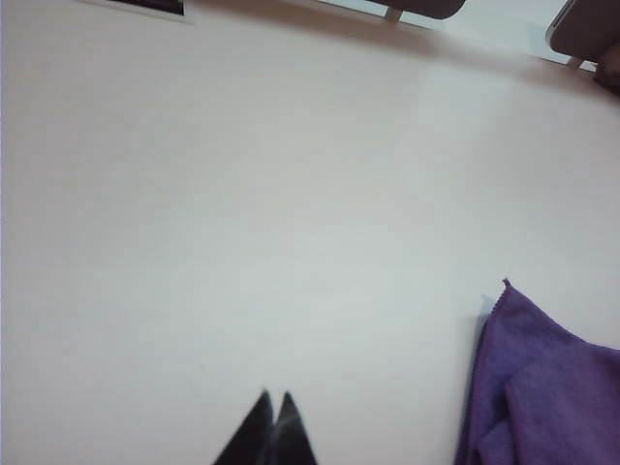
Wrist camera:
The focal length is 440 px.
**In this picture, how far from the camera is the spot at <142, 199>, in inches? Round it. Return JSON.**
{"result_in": 12}

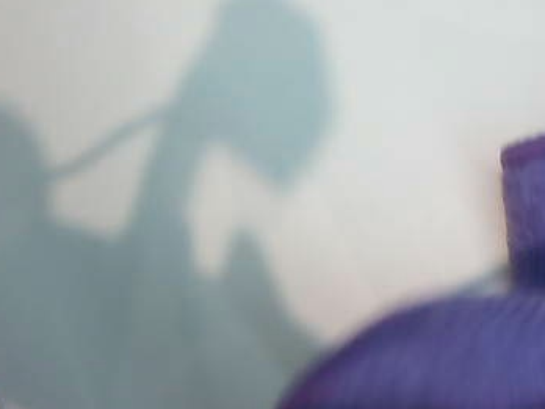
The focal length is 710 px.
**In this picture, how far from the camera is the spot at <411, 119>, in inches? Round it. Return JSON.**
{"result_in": 7}

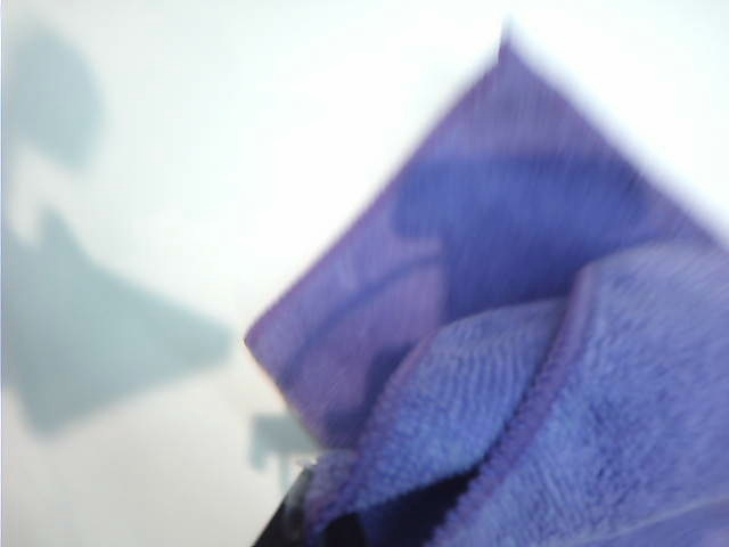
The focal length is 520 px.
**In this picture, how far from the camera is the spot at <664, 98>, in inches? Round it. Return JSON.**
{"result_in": 7}

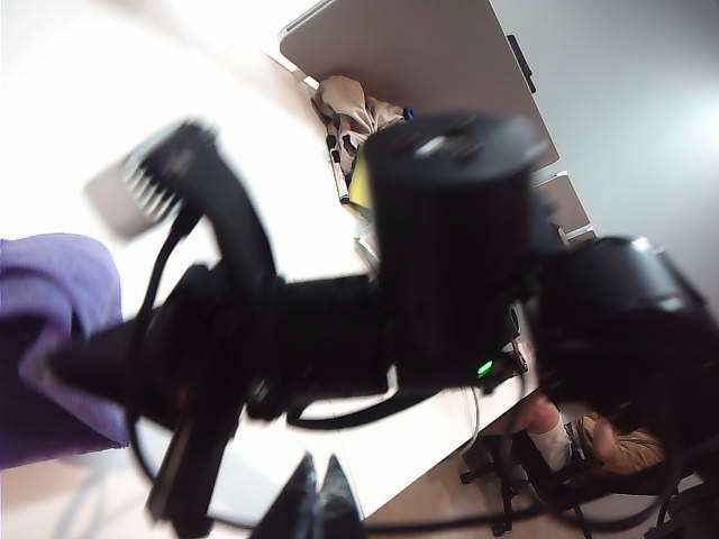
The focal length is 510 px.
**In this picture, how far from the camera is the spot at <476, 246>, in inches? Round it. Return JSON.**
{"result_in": 7}

